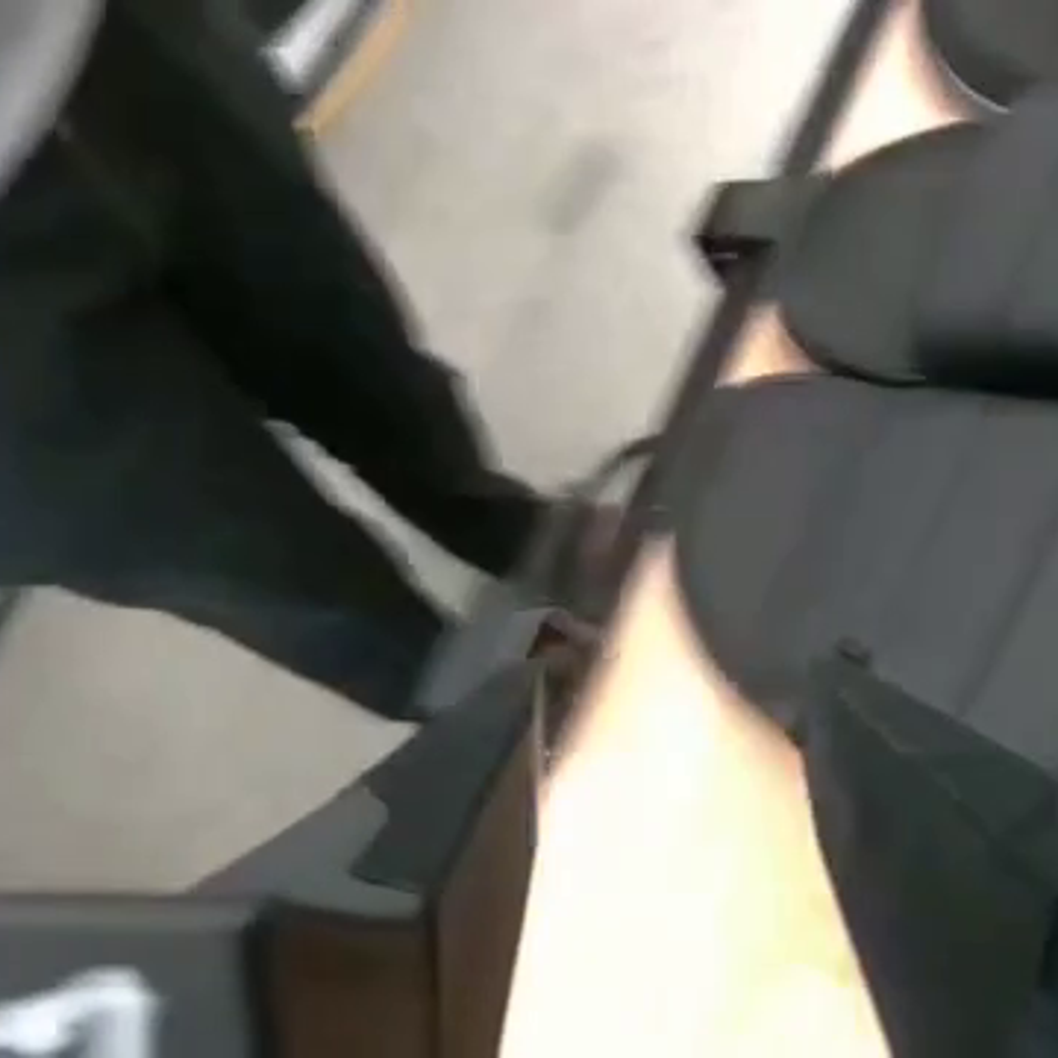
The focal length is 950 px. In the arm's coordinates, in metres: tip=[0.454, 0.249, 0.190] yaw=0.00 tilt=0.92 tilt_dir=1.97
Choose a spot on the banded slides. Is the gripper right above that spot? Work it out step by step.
Banded slides: pixel (1044, 559)
Where the gripper would land: (918, 873)
Offset right in the picture ≈ 0.045 m
Offset up in the picture ≈ 0.064 m
Picture right, in the arm's axes = (cos(yaw), sin(yaw)) = (cos(0.00), sin(0.00)) = (1.000, 0.000)
Picture up, in the arm's axes = (-sin(yaw), cos(yaw)) = (0.000, 1.000)
Move = offset right × picture right + offset up × picture up = 0.045 × (1.000, 0.000) + 0.064 × (0.000, 1.000) = (0.045, 0.064) m
Goal = tip + move = (0.454, 0.249) + (0.045, 0.064) = (0.499, 0.313) m
Distance to move = √(0.045² + 0.064²) = 0.078 m
Lined up (within 0.02 m)? 0.078 ≥ 0.02, so no
